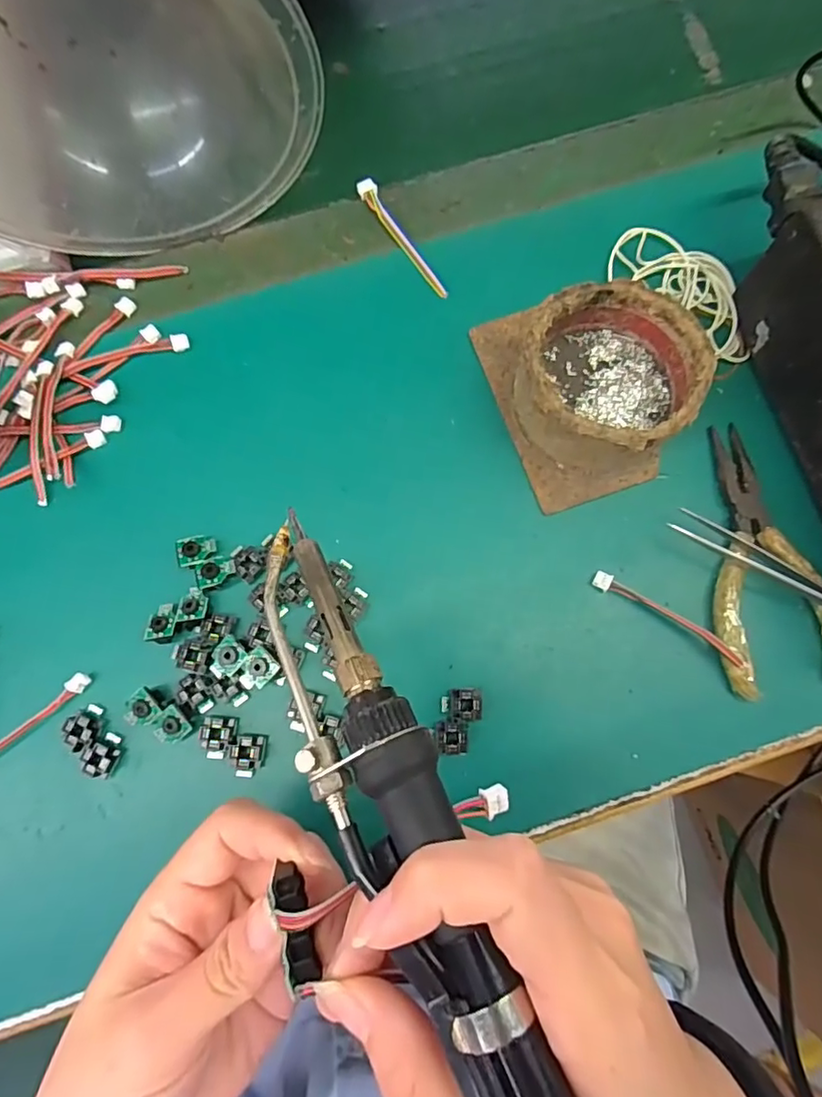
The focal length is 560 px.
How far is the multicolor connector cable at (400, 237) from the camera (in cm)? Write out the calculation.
Endpoints: (362, 180), (439, 297)
True size ≈ 7.9 cm
Size in the image = √((439 - 362)² + (297 - 180)²) = 140 px
Distance = focal length × true size / size in the image = 560 × 7.9 / 140 = 31.6 cm
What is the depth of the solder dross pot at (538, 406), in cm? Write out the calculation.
Endpoints: (506, 427), (710, 343)
True size ≈ 10.8 cm
Size in the image = √((710 - 506)² + (427 - 343)²) = 221 px
Distance = focal length × true size / size in the image = 560 × 10.8 / 221 = 27.4 cm
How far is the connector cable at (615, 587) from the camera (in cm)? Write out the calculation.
Endpoints: (593, 577), (743, 662)
True size ≈ 8.1 cm
Size in the image = √((743 - 593)² + (662 - 577)²) = 172 px
Distance = focal length × true size / size in the image = 560 × 8.1 / 172 = 26.4 cm
